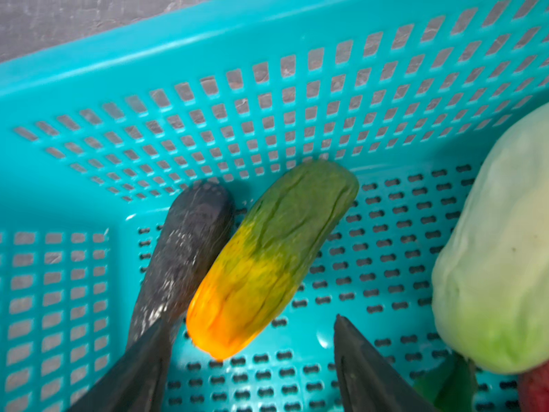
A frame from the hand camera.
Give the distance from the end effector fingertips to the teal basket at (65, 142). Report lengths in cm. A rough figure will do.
I estimate 11cm.
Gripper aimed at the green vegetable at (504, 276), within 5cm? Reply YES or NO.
NO
